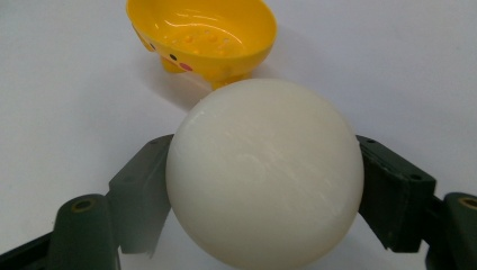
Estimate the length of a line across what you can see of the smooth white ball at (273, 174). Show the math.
Physical size ~ 6.2 cm
Edge pixels: (167, 174), (362, 174)
Size in pixels = 362 - 167 = 195 px
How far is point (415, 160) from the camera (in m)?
0.16
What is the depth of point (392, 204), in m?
0.07
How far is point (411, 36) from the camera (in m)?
0.21
